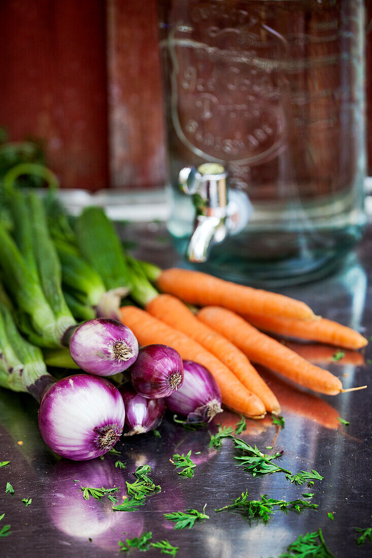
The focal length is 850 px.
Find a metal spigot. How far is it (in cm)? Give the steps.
Pixel: (207, 207)
Opposite edges: (206, 163), (206, 258)
Span in pixels = 258 - 163 = 95 px
Physical span ≈ 7.8 cm
Depth = focal length · physical span / span in pixels = 850 · 7.8 / 95 = 69.8 cm
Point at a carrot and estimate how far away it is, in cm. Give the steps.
Pixel: (228, 294)
Opposite edges: (158, 279), (313, 313)
Span in pixels = √((313 - 158)² + (313 - 279)²) = 159 px
Physical span ≈ 13.4 cm
Depth = focal length · physical span / span in pixels = 850 · 13.4 / 159 = 71.6 cm
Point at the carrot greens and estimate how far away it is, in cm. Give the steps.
Pixel: (264, 507)
Opposite edges: (214, 511), (317, 506)
Span in pixels = √((317 - 214)² + (511 - 506)²) = 103 px
Physical span ≈ 6.0 cm
Depth = focal length · physical span / span in pixels = 850 · 6.0 / 103 = 49.5 cm
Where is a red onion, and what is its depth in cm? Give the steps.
Pixel: (81, 416)
Opposite edges: (44, 441), (119, 392)
Span in pixels = √((119 - 44)² + (441 - 392)²) = 90 px
Physical span ≈ 5.5 cm
Depth = focal length · physical span / span in pixels = 850 · 5.5 / 90 = 51.9 cm
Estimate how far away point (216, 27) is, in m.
0.70
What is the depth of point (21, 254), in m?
0.73
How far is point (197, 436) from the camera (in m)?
0.56
